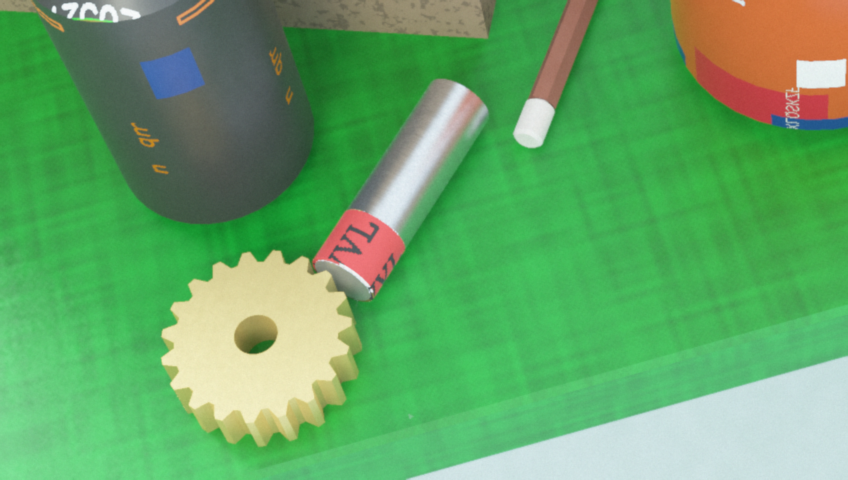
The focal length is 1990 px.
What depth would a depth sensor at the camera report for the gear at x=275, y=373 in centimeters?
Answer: The camera is 56.3 cm from the gear at x=275, y=373.
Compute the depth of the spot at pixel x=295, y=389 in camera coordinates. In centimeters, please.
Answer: About 55.9 cm.
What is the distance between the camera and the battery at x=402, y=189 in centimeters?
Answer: 58.3 cm, roughly.
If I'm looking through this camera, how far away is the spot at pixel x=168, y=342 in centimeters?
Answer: Roughly 57.6 cm from the viewpoint.
